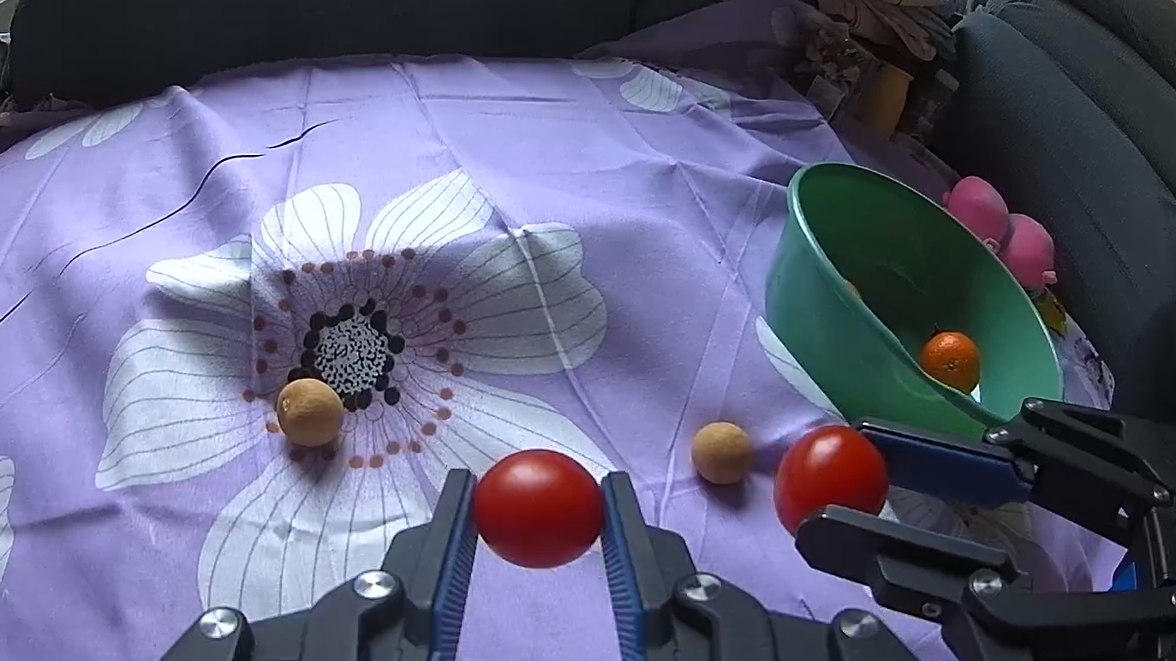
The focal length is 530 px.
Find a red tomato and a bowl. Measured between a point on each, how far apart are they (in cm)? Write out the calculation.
Red tomato: pixel (535, 508), depth ≈ 10.3 cm
Bowl: pixel (921, 272), depth ≈ 30.6 cm
Difference in the image plane ≈ 28.8 cm
Depth difference = 30.6 - 10.3 = 20.3 cm
Straight-line distance = √(difference in the image plane² + depth difference²) = √(28.8² + 20.3²) = 35.2 cm
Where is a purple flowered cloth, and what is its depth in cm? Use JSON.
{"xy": [507, 257], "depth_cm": 24.4}
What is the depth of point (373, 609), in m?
0.071
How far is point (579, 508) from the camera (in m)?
0.106
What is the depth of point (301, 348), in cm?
20.8
